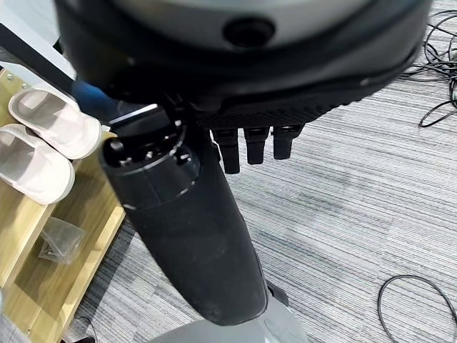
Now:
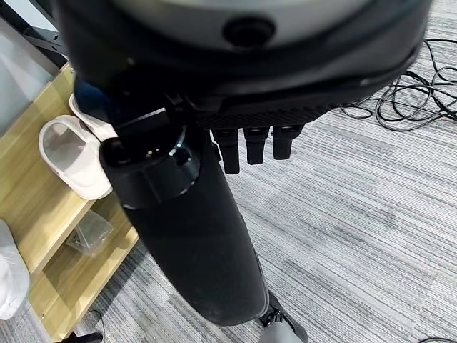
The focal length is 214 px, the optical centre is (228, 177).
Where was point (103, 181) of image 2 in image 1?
[57, 182]
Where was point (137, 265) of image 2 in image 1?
[118, 265]
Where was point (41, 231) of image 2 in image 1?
[5, 246]
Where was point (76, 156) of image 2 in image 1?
[27, 163]
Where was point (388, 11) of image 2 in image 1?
on the gripper
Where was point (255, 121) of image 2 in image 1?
on the gripper
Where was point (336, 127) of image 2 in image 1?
hidden
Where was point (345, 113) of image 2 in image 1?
hidden
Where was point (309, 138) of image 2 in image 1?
hidden
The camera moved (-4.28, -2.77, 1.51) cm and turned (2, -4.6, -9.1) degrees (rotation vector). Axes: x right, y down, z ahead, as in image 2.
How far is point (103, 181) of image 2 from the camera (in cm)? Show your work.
In image 1: (57, 182)
Lens distortion: small
Corrected for the turn = (57, 182) rotated by (-2, 4.6, 9.1) degrees = (84, 165)
Parallax in x = 84 − 103 = -19 px
Pixels from centre = 84 − 228 = -144 px
Depth = (focal length × move right − pixels from centre × move ahead) ÷ parallax = (214 × (-4.28) − (-144) × 1.51) ÷ (-19) = (-915.92 − (-217.44)) ÷ (-19) = -698.48 ÷ (-19) = 36.8 cm
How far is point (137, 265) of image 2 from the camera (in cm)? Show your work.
In image 1: (118, 265)
Lens distortion: small
Corrected for the turn = (118, 265) rotated by (-2, 4.6, 9.1) degrees = (125, 253)
Parallax in x = 125 − 137 = -12 px
Pixels from centre = 125 − 228 = -103 px
Depth = (focal length × move right − pixels from centre × move ahead) ÷ parallax = (214 × (-4.28) − (-103) × 1.51) ÷ (-12) = (-915.92 − (-155.53)) ÷ (-12) = -760.39 ÷ (-12) = 63.4 cm
